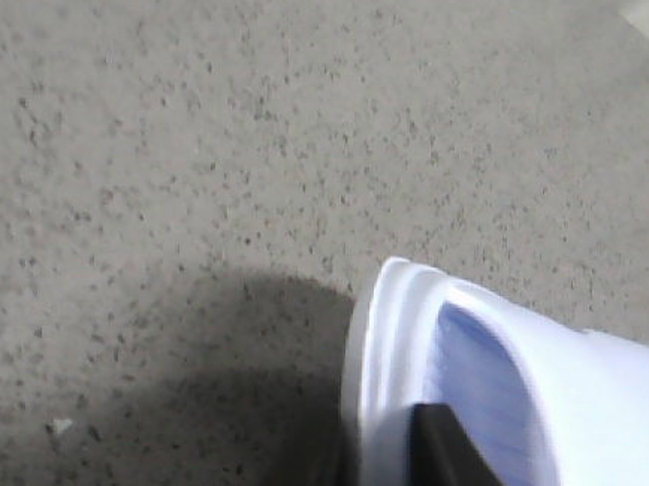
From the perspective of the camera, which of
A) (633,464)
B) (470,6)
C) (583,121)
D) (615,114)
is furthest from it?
(615,114)

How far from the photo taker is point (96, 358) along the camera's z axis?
6.95 inches

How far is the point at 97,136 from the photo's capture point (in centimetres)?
20.0

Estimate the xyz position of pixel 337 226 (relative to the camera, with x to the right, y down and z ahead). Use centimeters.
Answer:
(0.4, -0.6, 24.9)

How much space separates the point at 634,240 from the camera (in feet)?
1.352

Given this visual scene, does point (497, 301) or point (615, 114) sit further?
point (615, 114)

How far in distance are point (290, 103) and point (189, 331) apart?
3.81 inches

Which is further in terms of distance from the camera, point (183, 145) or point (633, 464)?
point (183, 145)

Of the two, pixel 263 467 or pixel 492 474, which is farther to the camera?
pixel 263 467

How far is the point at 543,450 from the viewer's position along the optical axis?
0.478ft

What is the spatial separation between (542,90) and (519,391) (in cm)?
28.6

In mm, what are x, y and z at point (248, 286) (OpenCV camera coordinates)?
(-22, 12, 214)

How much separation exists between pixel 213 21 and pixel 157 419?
0.133 m

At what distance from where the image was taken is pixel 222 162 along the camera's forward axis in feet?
0.741

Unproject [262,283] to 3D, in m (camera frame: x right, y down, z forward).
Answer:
(-0.018, 0.012, 0.218)

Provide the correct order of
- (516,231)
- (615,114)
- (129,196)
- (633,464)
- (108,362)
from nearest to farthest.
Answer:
1. (633,464)
2. (108,362)
3. (129,196)
4. (516,231)
5. (615,114)

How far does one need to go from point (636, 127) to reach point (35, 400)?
434 mm

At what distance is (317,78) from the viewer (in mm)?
272

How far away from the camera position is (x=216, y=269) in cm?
20.9

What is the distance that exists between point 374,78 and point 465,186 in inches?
2.37

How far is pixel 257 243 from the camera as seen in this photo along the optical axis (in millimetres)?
223

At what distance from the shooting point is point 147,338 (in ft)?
0.613

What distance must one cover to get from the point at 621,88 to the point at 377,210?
0.305 m
